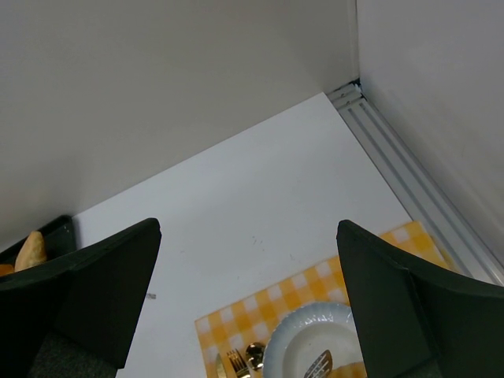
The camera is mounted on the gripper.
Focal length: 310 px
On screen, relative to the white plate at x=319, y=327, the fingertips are higher.
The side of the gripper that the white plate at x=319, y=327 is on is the right.
